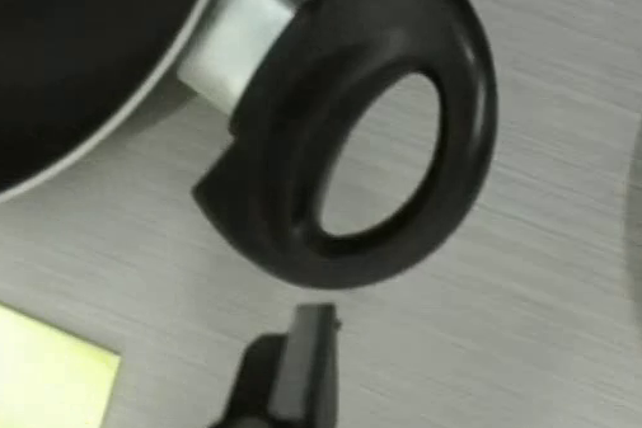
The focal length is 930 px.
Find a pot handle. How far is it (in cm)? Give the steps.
Pixel: (385, 29)
Opposite edges: (268, 54), (476, 198)
Size in the image = √((476 - 268)² + (198 - 54)²) = 253 px
Real size ≈ 5.6 cm
Distance = focal length × real size / size in the image = 930 × 5.6 / 253 = 20.6 cm
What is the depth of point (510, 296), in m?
0.328
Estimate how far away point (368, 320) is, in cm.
34.1
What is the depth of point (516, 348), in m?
0.333
